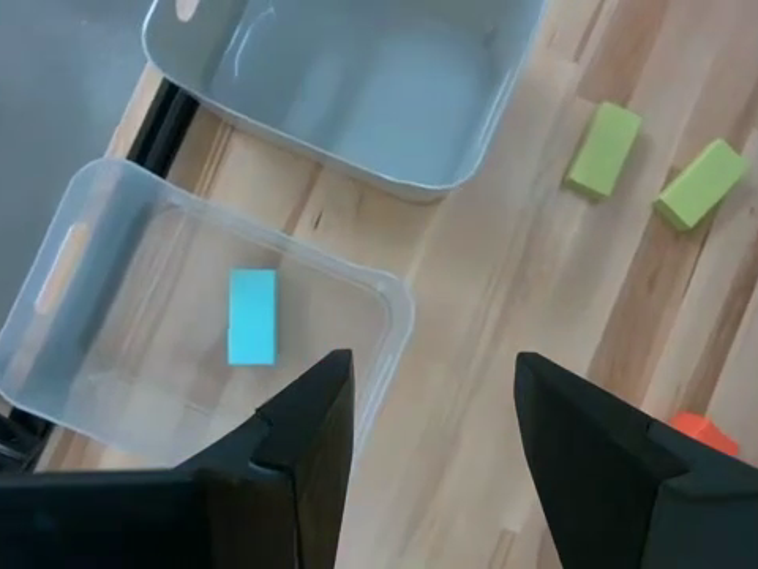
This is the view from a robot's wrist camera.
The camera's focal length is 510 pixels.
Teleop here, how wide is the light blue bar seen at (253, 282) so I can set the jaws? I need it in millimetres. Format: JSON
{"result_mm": 29}
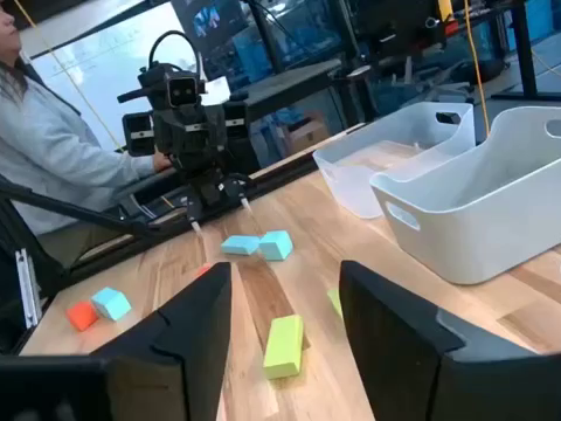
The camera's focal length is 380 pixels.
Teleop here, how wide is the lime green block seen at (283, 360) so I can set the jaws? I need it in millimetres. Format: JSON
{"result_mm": 32}
